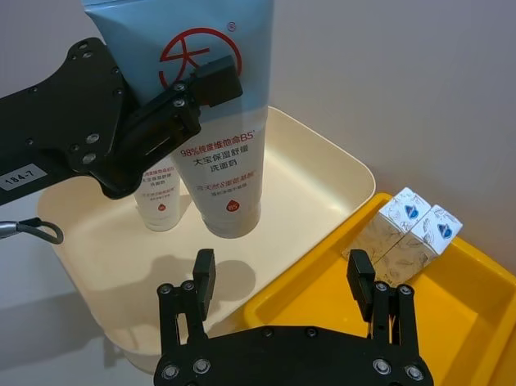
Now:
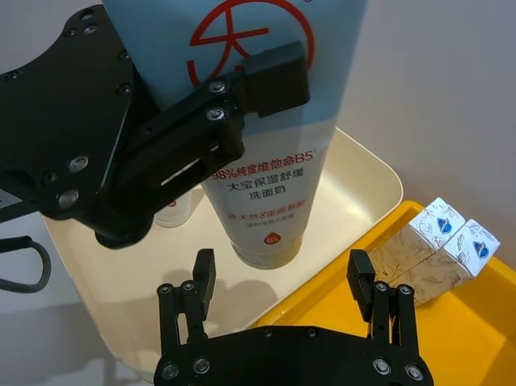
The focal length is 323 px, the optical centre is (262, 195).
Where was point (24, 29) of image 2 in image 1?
[15, 54]
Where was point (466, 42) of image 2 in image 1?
[416, 47]
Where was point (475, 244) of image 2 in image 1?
[439, 226]
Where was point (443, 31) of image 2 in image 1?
[396, 38]
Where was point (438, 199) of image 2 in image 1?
[406, 188]
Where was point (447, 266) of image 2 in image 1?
[415, 247]
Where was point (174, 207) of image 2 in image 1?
[163, 211]
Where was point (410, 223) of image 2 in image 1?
[380, 211]
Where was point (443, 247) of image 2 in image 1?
[410, 230]
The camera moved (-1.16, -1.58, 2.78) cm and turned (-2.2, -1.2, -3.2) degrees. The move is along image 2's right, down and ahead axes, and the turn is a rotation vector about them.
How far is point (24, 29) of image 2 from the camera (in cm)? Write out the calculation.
Match in image 1: (15, 54)
Lens distortion: small
Without the rotation = (15, 54) rotated by (2.2, 1.2, 3.2) degrees = (30, 28)
Disparity in x = 30 - 24 = 6 px, too small to triangulate
Depth ≈ 47.1 cm
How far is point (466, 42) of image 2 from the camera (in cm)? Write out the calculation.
Match in image 1: (416, 47)
Lens distortion: small
Without the rotation = (416, 47) rotated by (2.2, 1.2, 3.2) degrees = (436, 39)
Disparity in x = 436 - 466 = -30 px
Pixels from centre = 436 - 262 = 174 px
Depth = (focal length · move right - pixels from centre · move ahead) / disparity = (323 · (-1.16) - 174 · 2.78) / (-30) = (-374.68 - 483.72) / (-30) = -858.4 / (-30) = 28.6 cm
